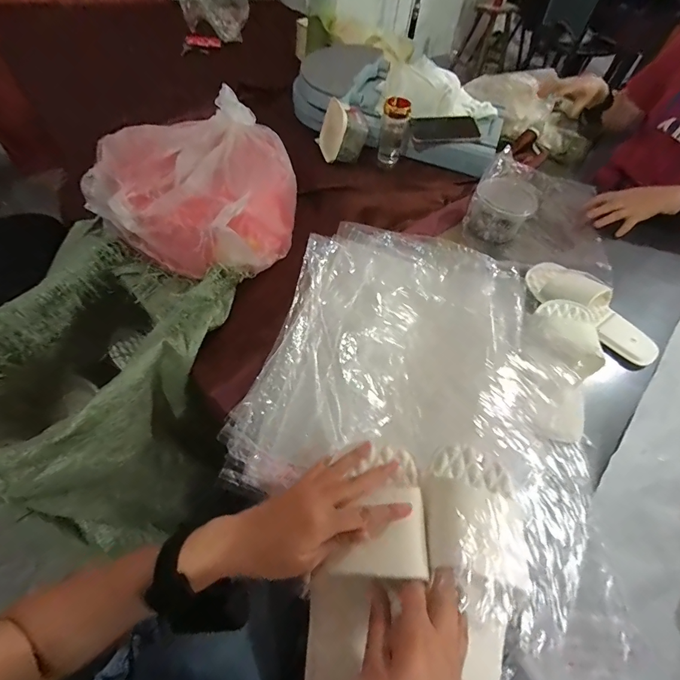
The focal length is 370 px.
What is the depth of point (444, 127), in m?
0.84
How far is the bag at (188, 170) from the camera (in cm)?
59.3
